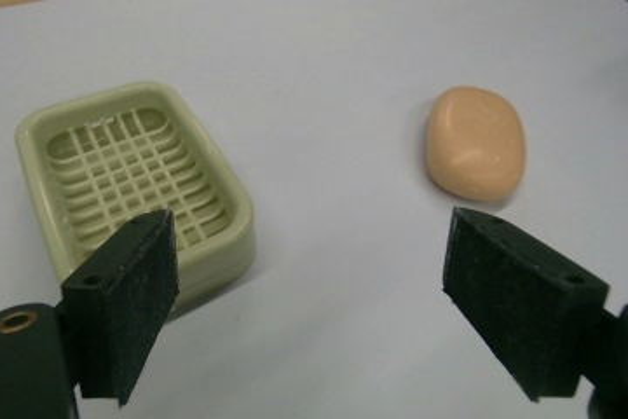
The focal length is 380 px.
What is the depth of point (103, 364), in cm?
6.7
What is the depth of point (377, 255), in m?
0.195
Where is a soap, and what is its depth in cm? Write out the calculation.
Position in the image: (477, 142)
Edges: (426, 144), (525, 144)
Size in pixels = 525 - 426 = 99 px
Real size ≈ 5.8 cm
Depth = focal length · real size / size in pixels = 380 · 5.8 / 99 = 22.3 cm
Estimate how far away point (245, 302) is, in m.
0.175
